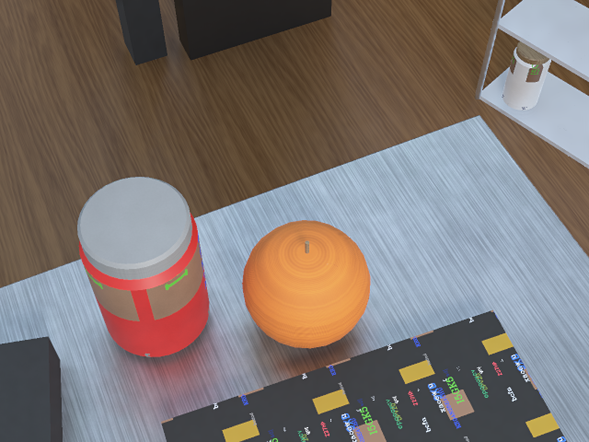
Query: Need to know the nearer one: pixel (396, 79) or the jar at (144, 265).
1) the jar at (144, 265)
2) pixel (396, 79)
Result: 1
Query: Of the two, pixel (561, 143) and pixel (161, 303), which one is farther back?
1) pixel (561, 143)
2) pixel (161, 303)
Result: 1
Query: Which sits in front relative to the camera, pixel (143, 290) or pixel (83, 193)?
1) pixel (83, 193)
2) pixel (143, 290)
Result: 2
